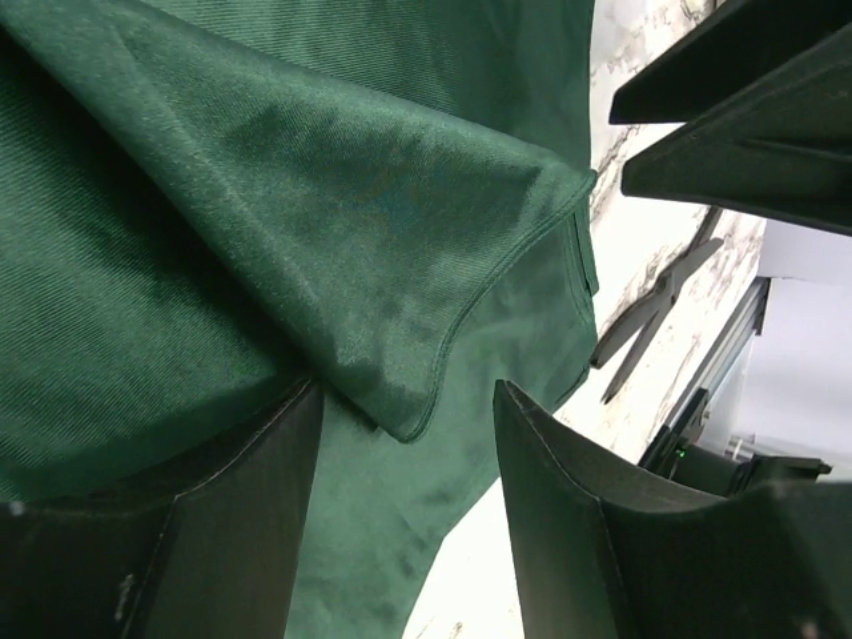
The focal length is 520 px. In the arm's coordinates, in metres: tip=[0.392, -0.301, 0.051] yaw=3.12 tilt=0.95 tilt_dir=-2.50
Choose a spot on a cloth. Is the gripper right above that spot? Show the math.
Cloth: pixel (258, 187)
Spot straight below the gripper: (371, 376)
Offset right in the picture ≈ -0.028 m
Offset up in the picture ≈ 0.058 m
Picture right, in the arm's axes = (cos(yaw), sin(yaw)) = (cos(3.12), sin(3.12)) = (-1.000, 0.022)
Picture up, in the arm's axes = (-sin(yaw), cos(yaw)) = (-0.022, -1.000)
Move = offset right × picture right + offset up × picture up = -0.028 × (-1.000, 0.022) + 0.058 × (-0.022, -1.000) = (0.027, -0.059) m
Goal = tip + move = (0.392, -0.301) + (0.027, -0.059) = (0.419, -0.360) m
Distance to move = √(0.027² + (-0.059)²) = 0.065 m
Lined up (within 0.02 m)? 0.065 ≥ 0.02, so no
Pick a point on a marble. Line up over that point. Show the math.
Marble: pixel (469, 598)
Spot straight below the gripper: (371, 376)
Offset right in the picture ≈ 0.084 m
Offset up in the picture ≈ -0.174 m
Picture right, in the arm's axes = (cos(yaw), sin(yaw)) = (cos(3.12), sin(3.12)) = (-1.000, 0.022)
Picture up, in the arm's axes = (-sin(yaw), cos(yaw)) = (-0.022, -1.000)
Move = offset right × picture right + offset up × picture up = 0.084 × (-1.000, 0.022) + (-0.174) × (-0.022, -1.000) = (-0.080, 0.176) m
Goal = tip + move = (0.392, -0.301) + (-0.080, 0.176) = (0.312, -0.125) m
Distance to move = √((-0.080)² + 0.176²) = 0.193 m
Already lined up (within 0.02 m)? 0.193 ≥ 0.02, so no
